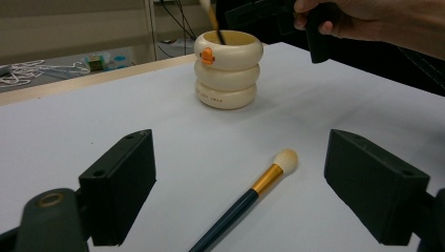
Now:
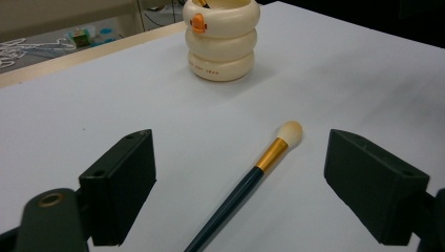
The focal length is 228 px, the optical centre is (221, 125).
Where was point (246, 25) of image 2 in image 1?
[250, 60]
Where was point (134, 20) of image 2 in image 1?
[148, 50]
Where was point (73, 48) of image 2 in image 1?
[87, 72]
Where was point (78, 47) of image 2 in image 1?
[91, 71]
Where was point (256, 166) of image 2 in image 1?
[252, 188]
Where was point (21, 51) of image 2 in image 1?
[38, 72]
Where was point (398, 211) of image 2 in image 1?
on the gripper
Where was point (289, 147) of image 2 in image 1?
[284, 173]
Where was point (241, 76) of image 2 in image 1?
[244, 105]
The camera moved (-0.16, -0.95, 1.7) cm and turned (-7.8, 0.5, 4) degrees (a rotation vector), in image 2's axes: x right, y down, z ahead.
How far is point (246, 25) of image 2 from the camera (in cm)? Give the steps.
Match in image 1: (250, 60)
Lens distortion: small
Corrected for the turn = (250, 60) rotated by (7.8, -0.5, -4) degrees = (243, 23)
Disparity in x = 243 - 246 = -3 px, too small to triangulate
Estimated depth ≈ 28.0 cm
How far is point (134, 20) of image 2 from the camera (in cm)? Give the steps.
Match in image 1: (148, 50)
Lens distortion: small
Corrected for the turn = (148, 50) rotated by (7.8, -0.5, -4) degrees = (135, 19)
Disparity in x = 135 - 134 = 1 px, too small to triangulate
Estimated depth ≈ 161.6 cm
